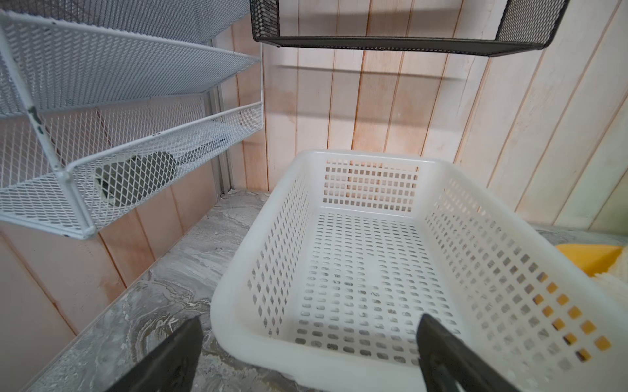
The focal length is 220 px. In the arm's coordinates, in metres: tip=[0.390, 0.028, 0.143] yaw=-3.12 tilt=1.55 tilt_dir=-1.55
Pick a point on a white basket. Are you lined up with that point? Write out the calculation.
White basket: pixel (378, 240)
Going straight down, the gripper lands at: (306, 368)
Gap right in the picture ~ 0.115 m
Gap up in the picture ~ 0.222 m
Picture right, in the arm's axes = (cos(yaw), sin(yaw)) = (cos(-3.12), sin(-3.12)) = (-1.000, -0.022)
Picture up, in the arm's axes = (-sin(yaw), cos(yaw)) = (0.022, -1.000)
Move = gap right * picture right + gap up * picture up = 0.115 * (-1.000, -0.022) + 0.222 * (0.022, -1.000) = (-0.110, -0.225) m
Target = tip + move = (0.390, 0.028) + (-0.110, -0.225) = (0.280, -0.197) m
Distance to move = sqrt((-0.110)**2 + (-0.225)**2) = 0.250 m
Lined up (within 0.02 m)? 0.250 >= 0.02, so no
